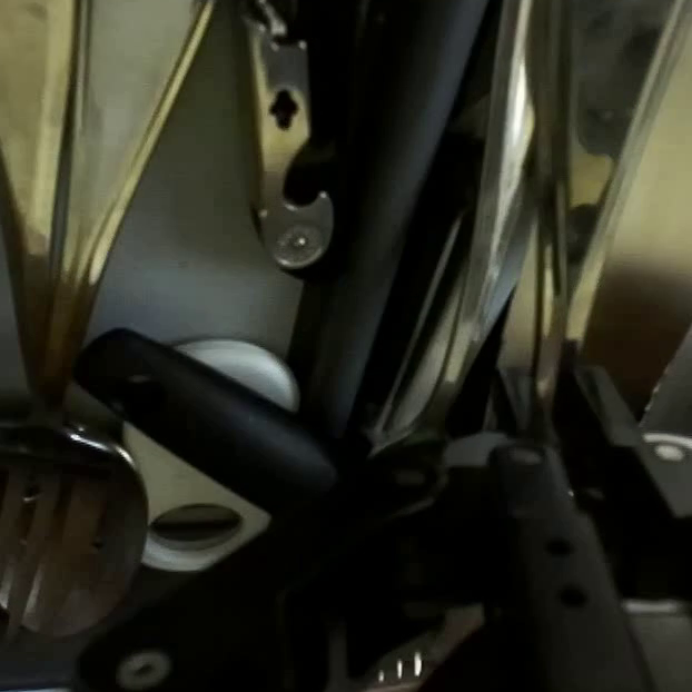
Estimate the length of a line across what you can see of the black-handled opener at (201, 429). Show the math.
Actual size ≈ 2.5 cm
Opposite edges: (184, 460), (232, 378)
Apparent size = √((232 − 184)² + (460 − 378)²) = 95 px
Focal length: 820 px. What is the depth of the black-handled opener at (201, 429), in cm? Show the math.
Distance = focal length × actual size ÷ apparent size = 820 × 2.5 ÷ 95 = 21.6 cm
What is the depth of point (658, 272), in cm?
20.6
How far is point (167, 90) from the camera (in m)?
0.164
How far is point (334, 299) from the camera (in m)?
0.212
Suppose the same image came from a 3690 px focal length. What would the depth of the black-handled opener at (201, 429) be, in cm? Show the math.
Distance = focal length × actual size ÷ apparent size = 3690 × 2.5 ÷ 95 = 97.1 cm
